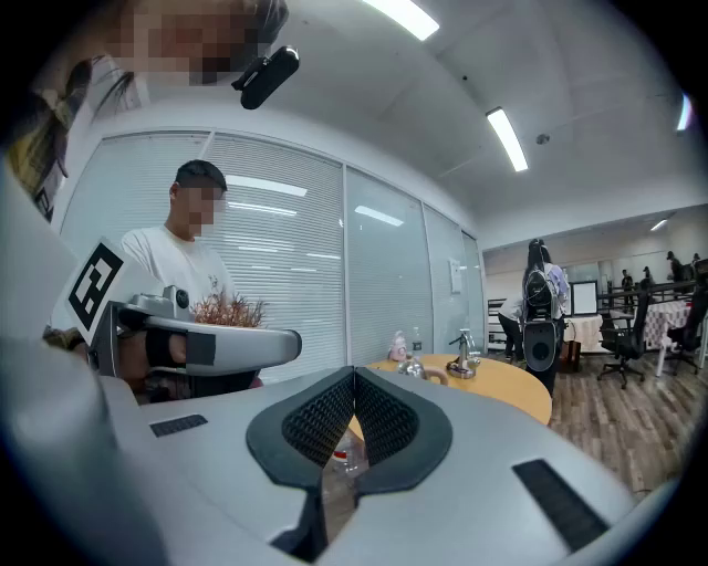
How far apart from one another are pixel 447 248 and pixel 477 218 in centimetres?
174.7

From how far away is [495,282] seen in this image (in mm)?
3690

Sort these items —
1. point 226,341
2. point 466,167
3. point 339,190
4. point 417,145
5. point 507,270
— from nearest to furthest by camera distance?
point 226,341 < point 339,190 < point 417,145 < point 466,167 < point 507,270

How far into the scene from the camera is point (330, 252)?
3.738 feet

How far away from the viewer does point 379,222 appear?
1.42 m

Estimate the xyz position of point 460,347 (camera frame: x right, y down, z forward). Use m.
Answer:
(0.562, 0.335, 0.774)

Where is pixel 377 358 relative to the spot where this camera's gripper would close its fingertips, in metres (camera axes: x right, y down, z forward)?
(0.186, 0.532, 1.145)

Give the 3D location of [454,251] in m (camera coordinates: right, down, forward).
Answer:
(1.409, -0.476, 2.158)

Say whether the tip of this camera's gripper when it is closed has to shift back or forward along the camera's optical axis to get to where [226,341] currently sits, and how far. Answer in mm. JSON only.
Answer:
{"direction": "back", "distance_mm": 20}

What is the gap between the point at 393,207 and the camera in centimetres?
154.4

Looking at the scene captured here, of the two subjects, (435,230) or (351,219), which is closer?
(351,219)

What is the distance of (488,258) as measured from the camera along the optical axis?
370.6 cm

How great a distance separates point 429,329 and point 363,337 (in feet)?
2.83

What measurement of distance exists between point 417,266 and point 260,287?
141.0 cm

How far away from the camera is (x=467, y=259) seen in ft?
7.97

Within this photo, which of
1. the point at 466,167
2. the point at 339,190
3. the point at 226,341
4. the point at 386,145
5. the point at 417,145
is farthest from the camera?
the point at 466,167

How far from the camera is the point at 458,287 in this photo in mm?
2102

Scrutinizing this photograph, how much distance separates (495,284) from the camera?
12.103ft

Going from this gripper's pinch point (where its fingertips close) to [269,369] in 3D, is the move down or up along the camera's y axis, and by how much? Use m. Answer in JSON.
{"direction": "down", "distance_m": 0.437}

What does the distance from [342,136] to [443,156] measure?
1.99 metres

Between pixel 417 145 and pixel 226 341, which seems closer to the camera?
pixel 226 341

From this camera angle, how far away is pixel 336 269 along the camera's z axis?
115.5 centimetres

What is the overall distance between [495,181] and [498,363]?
142.66 inches

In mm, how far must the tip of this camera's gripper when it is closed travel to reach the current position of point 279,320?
932

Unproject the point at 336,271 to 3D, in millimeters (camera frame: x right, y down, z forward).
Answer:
(-127, -93, 1153)

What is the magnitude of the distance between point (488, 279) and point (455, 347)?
120.59 inches

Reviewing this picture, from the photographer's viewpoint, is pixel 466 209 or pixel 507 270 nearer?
pixel 466 209
